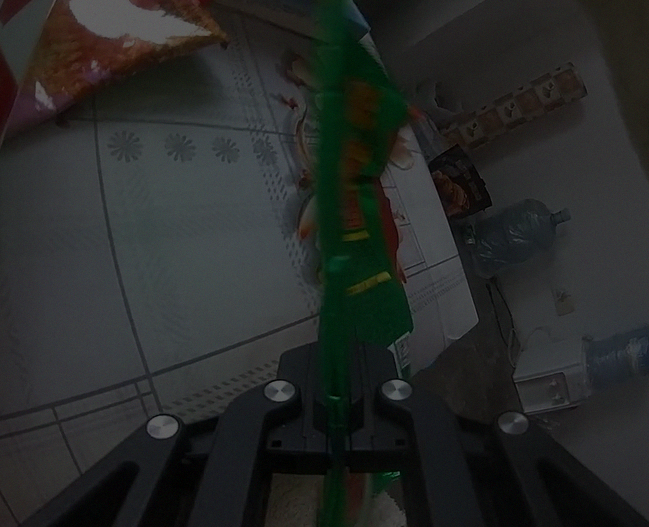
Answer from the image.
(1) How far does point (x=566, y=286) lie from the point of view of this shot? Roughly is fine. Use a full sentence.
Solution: Seen from the camera, point (x=566, y=286) lies at a depth of 1.6 metres.
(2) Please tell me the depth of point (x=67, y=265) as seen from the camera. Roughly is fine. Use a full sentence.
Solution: In this image, the depth of point (x=67, y=265) is roughly 0.1 metres.
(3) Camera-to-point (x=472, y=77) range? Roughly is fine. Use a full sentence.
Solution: From the viewpoint of this photo, point (x=472, y=77) is 1.6 metres away.
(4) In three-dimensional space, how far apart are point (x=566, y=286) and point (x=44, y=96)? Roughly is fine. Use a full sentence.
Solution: The 3D distance between point (x=566, y=286) and point (x=44, y=96) comes to 2.0 metres.
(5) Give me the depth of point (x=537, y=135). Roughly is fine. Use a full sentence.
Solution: Judging by eye, point (x=537, y=135) is 1.5 metres from the camera.
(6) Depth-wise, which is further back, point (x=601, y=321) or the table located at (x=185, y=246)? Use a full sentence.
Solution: Of point (x=601, y=321) and the table located at (x=185, y=246), the more distant from the viewpoint is point (x=601, y=321).
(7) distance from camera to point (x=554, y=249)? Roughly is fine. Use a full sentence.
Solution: The estimated depth of point (x=554, y=249) from the camera is 1.6 metres.
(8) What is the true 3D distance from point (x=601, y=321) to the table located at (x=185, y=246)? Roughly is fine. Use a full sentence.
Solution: Between point (x=601, y=321) and the table located at (x=185, y=246), the distance is 2.0 metres.
